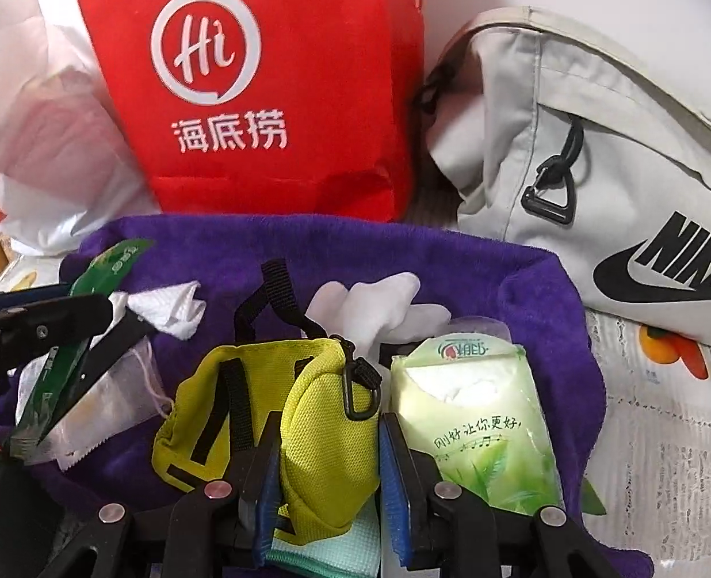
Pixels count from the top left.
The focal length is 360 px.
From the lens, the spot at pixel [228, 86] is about 18.6 cm away.
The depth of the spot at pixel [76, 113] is 21.7 cm.
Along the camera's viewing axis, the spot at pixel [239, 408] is 13.7 cm out.
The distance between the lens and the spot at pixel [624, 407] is 16.5 cm.
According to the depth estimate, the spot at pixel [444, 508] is 6.6 cm from the camera.
